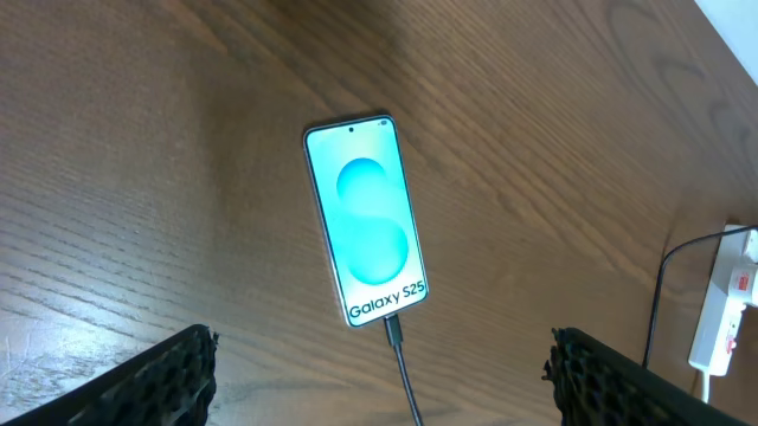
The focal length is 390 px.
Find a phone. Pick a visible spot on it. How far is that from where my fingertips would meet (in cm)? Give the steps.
Where the fingertips would meet: at (378, 349), depth ≈ 9.5 cm
Phone: at (351, 147), depth ≈ 26.8 cm
Ahead = object depth - fingertip depth = 26.8 - 9.5 = 17.3 cm
Right of the fingertips ≈ -2.1 cm
Down from the fingertips ≈ -8.0 cm
Straight-line distance = √(ahead² + right² + down²) = √(17.3² + (-2.1)² + (-8.0)²) = 19.2 cm
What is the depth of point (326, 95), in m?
0.27
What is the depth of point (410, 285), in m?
0.30
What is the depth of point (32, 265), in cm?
20.1
